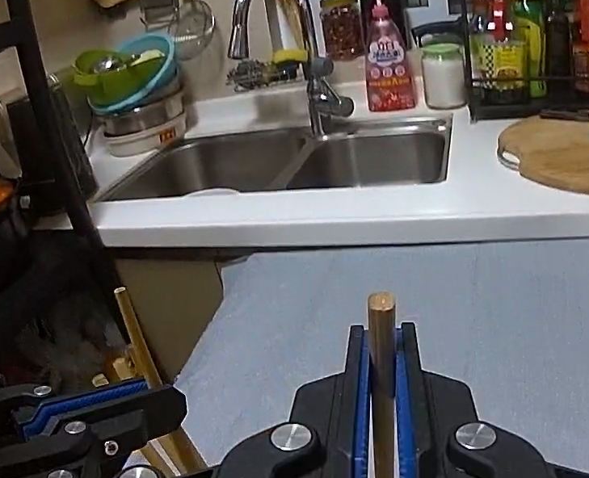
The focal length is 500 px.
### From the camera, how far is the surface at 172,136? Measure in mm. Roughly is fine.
about 1217 mm

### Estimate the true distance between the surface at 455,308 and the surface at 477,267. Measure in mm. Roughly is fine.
about 81 mm

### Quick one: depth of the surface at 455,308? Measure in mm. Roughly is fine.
about 525 mm

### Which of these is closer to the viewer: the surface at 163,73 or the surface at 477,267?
the surface at 477,267

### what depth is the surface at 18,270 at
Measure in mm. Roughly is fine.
about 729 mm

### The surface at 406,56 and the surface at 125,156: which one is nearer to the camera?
the surface at 406,56

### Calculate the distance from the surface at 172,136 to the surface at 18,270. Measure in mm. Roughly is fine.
about 596 mm

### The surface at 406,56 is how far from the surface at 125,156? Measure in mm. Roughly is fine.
about 724 mm

